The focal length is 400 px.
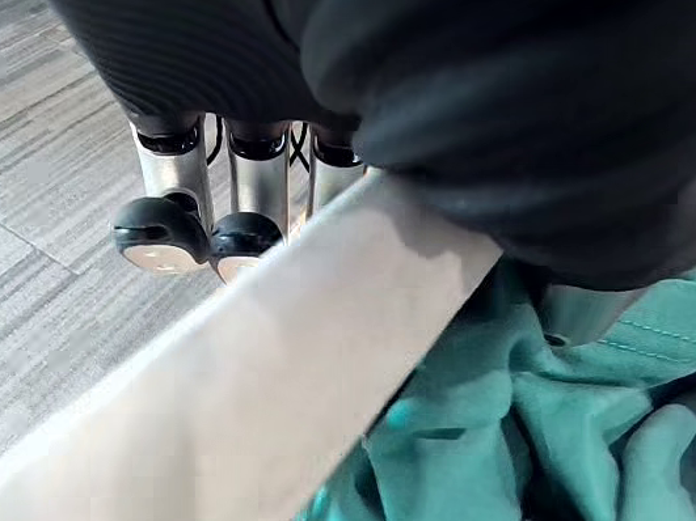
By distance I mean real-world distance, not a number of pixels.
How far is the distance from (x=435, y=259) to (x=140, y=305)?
0.667m

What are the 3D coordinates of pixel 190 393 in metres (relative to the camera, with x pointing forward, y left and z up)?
(0.052, 0.021, -0.018)

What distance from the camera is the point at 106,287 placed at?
644mm

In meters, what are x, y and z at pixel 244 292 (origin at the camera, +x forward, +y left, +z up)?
(0.060, 0.016, -0.005)

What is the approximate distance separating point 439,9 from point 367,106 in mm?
18

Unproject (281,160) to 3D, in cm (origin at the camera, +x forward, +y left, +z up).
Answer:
(12.5, 2.1, 3.1)

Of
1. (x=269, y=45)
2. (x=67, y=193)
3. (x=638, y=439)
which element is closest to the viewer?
(x=269, y=45)

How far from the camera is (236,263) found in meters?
0.124

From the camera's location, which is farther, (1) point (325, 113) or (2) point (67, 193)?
(2) point (67, 193)

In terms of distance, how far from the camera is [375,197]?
2.73 inches

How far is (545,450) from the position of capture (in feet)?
0.275

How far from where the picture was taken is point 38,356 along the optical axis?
57.1cm

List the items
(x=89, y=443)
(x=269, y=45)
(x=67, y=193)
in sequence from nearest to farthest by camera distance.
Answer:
(x=89, y=443), (x=269, y=45), (x=67, y=193)

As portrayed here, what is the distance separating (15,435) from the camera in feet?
1.676

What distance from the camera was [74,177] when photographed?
763 millimetres

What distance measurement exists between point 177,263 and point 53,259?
69.5 cm

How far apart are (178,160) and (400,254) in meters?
0.080

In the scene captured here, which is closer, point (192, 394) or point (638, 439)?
point (192, 394)

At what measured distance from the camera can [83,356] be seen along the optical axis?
57.8 cm

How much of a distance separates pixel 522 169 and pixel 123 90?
0.081m

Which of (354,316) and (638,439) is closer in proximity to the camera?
(354,316)

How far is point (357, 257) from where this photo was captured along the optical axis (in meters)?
0.064

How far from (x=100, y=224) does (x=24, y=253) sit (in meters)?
0.121
